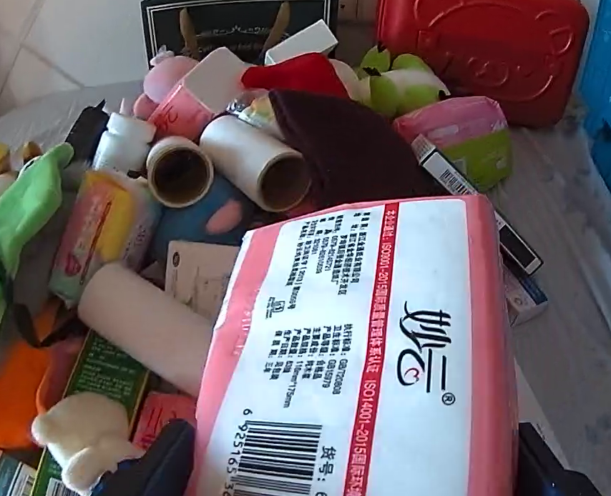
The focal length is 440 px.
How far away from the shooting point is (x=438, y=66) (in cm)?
54.1

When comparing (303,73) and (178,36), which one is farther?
(178,36)

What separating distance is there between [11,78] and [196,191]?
0.729 metres

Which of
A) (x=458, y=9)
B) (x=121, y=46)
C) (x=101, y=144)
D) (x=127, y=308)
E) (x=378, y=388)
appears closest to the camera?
(x=378, y=388)

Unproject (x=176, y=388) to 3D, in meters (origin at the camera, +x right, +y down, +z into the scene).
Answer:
(-0.081, 0.084, 0.252)

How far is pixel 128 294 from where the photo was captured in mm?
249

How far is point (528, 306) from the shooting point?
0.340m

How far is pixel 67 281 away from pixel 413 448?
24.4 centimetres

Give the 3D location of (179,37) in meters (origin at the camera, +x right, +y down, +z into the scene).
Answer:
(-0.186, -0.307, 0.565)

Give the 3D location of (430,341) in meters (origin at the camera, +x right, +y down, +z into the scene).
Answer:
(0.029, 0.022, 0.098)

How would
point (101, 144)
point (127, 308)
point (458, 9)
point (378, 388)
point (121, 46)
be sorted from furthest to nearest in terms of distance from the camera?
point (121, 46)
point (458, 9)
point (101, 144)
point (127, 308)
point (378, 388)

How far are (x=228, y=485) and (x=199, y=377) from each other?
0.157 meters

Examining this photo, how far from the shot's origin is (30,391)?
227 millimetres

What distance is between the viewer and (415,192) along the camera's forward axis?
1.040 ft

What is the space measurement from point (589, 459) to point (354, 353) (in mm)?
276

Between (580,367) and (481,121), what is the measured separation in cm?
28.0

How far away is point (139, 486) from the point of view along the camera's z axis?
3.09 inches

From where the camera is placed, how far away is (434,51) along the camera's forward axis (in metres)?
0.530

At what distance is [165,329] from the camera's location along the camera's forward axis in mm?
246

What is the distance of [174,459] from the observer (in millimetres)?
92

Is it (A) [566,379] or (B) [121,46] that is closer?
(A) [566,379]

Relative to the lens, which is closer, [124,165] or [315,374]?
[315,374]

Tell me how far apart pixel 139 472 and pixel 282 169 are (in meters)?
0.246
